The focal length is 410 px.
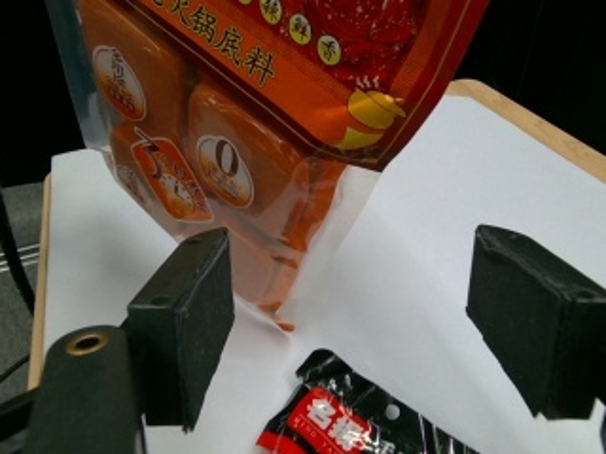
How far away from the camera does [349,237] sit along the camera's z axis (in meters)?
0.35

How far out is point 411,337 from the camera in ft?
0.92

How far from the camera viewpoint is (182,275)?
0.08 meters

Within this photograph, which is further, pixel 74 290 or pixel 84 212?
pixel 84 212

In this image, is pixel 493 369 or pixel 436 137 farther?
pixel 436 137

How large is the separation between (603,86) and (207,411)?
1.58 metres

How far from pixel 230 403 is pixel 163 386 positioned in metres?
0.20

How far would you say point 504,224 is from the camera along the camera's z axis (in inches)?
14.11

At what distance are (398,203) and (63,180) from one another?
1.083 ft

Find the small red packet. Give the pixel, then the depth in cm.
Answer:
[343, 426], 23.1 cm

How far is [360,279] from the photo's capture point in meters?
0.32

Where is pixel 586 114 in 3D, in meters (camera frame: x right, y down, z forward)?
(0.971, -0.387, 1.367)

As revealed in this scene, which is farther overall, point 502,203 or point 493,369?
point 502,203

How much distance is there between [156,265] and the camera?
0.33 m

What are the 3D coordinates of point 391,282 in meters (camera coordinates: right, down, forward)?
(0.068, 0.043, 0.315)

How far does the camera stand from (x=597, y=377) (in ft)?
0.23

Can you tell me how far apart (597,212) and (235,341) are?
339 mm

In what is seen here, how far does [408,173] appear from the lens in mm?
417
